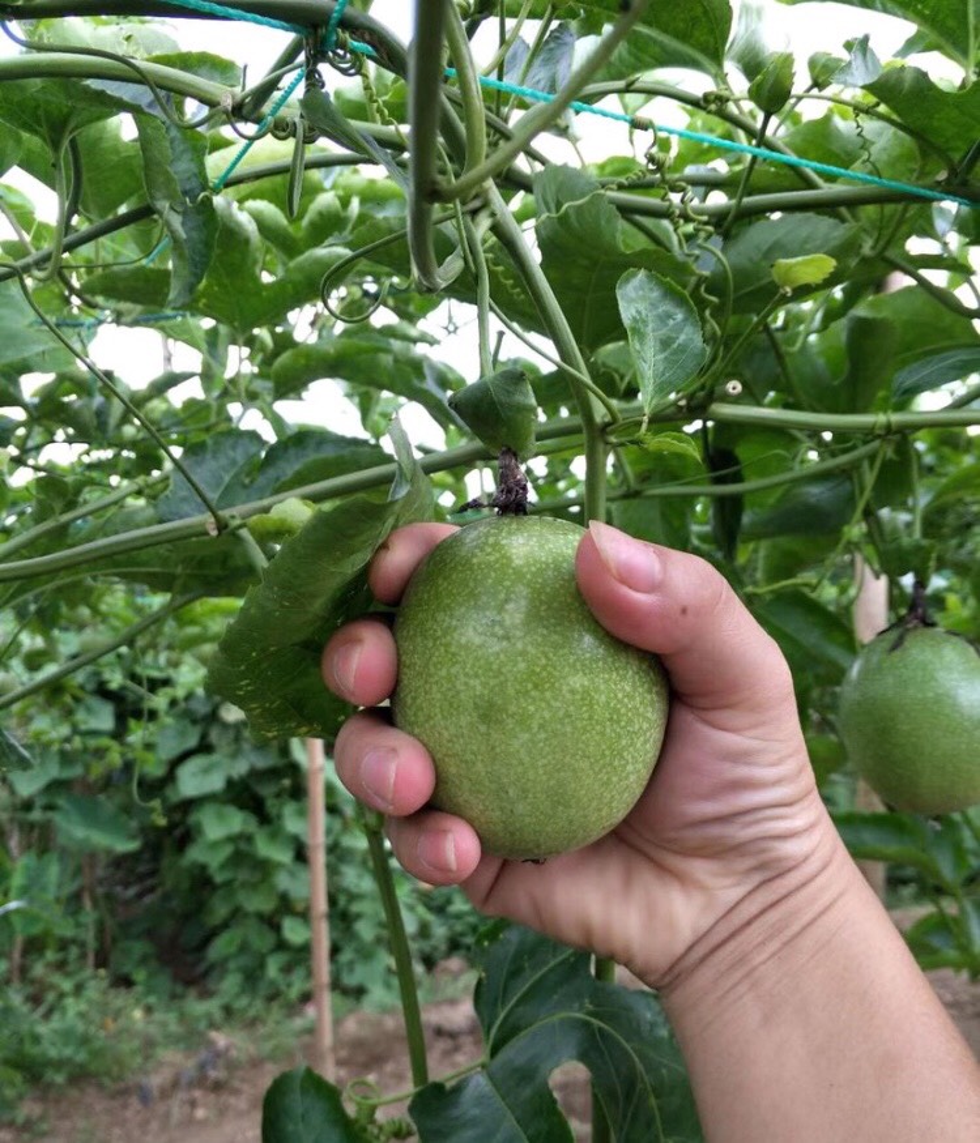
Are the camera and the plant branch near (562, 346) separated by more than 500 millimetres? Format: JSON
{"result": false}
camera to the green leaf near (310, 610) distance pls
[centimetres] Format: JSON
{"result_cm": 40.1}
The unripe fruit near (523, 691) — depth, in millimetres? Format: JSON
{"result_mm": 382}
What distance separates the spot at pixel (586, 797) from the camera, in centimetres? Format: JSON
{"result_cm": 38.6}
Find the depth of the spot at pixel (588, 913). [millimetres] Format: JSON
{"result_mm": 487}
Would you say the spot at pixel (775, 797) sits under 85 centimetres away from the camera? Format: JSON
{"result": true}
